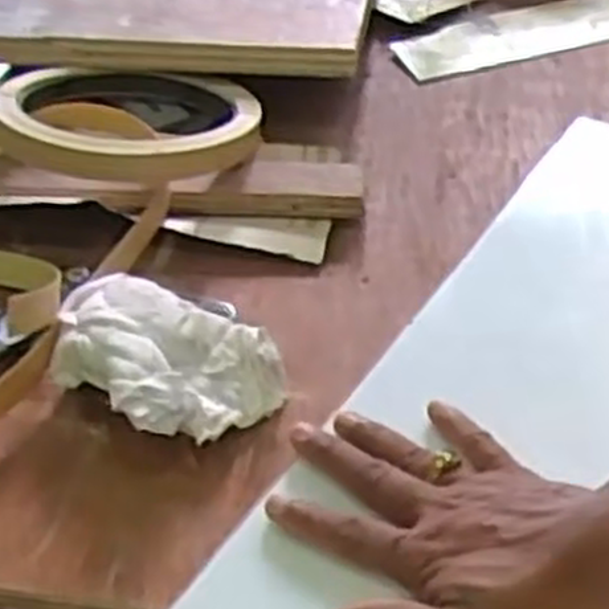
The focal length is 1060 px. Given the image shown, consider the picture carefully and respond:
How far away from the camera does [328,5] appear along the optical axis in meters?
0.875

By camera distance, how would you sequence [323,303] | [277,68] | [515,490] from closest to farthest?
[515,490] < [323,303] < [277,68]

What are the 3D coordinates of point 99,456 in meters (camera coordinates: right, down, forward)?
(-0.110, 0.082, 0.593)

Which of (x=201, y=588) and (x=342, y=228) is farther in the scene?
(x=342, y=228)

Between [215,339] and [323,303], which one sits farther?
[323,303]

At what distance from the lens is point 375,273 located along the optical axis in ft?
2.285

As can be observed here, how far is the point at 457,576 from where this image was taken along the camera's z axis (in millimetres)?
467

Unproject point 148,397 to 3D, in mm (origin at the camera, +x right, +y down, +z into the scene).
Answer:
(-81, 49, 568)

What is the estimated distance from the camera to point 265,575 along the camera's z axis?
0.506m

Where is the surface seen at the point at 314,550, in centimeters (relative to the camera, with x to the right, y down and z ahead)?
(0.5, 11.7, 51.4)

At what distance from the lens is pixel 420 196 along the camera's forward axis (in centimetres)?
75.1

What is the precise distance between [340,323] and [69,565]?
22.6cm

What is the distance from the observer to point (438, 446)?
1.791 feet

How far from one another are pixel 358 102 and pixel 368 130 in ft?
0.159

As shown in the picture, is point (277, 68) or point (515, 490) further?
point (277, 68)

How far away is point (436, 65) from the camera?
90.5 cm

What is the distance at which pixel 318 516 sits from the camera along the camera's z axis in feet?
1.692

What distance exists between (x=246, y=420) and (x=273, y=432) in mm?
17

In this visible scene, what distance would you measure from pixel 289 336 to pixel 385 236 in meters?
0.105

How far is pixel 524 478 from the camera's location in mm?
510

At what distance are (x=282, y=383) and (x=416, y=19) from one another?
1.606ft

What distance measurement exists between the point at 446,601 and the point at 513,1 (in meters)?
0.692

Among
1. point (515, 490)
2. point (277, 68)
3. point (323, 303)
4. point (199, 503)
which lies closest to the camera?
point (515, 490)
